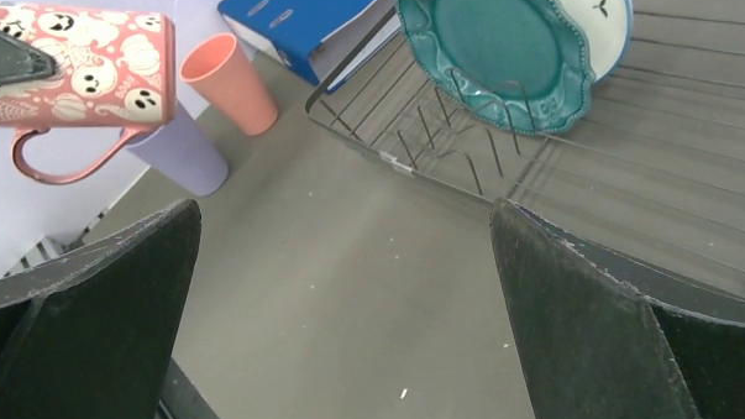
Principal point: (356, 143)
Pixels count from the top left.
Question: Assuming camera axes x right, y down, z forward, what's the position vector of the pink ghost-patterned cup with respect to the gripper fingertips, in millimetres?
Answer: -180, -72, 169

